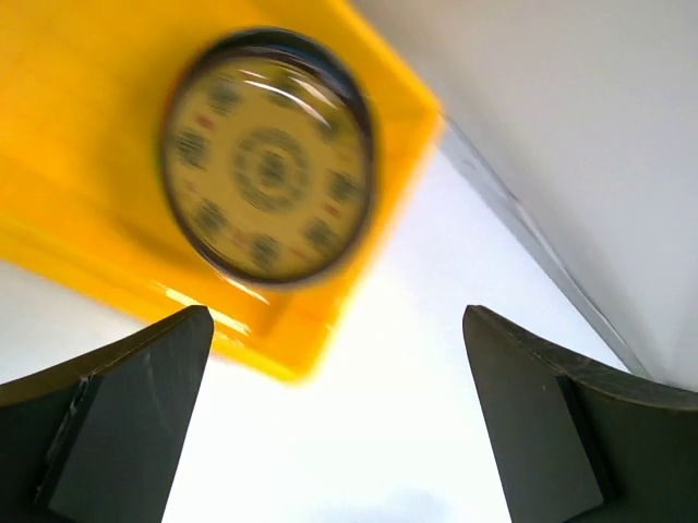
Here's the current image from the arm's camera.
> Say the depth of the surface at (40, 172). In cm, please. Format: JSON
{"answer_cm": 25.3}
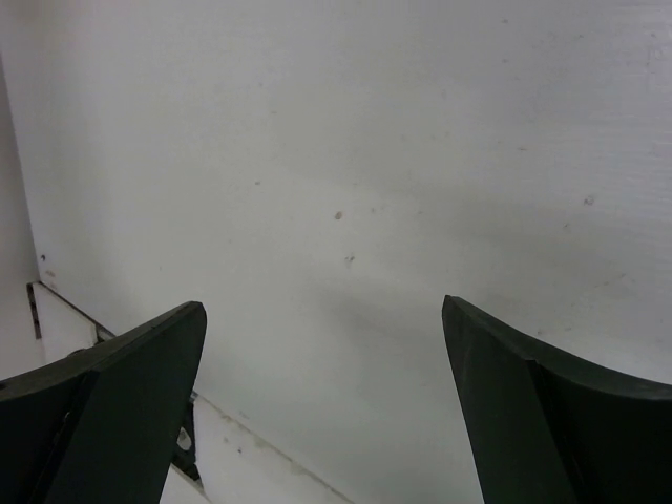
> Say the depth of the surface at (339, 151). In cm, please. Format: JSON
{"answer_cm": 22.9}
